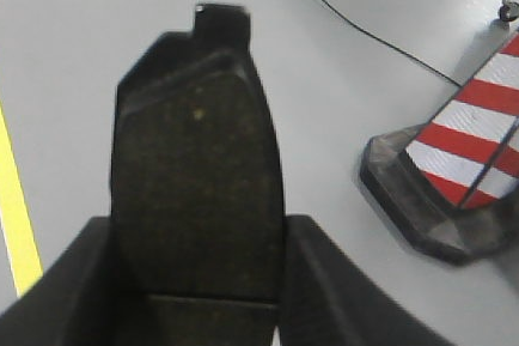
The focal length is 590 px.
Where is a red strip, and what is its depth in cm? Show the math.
Position in the image: (439, 137)
Edge pixels: (421, 130), (492, 154)
Size in the image = sqrt((492 - 421)**2 + (154 - 130)**2) = 75 px
True size ~ 17.3 cm
Distance = focal length * true size / size in the image = 590 * 17.3 / 75 = 136.1 cm
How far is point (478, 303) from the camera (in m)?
1.34
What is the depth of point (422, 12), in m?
2.21
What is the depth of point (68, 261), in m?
0.10
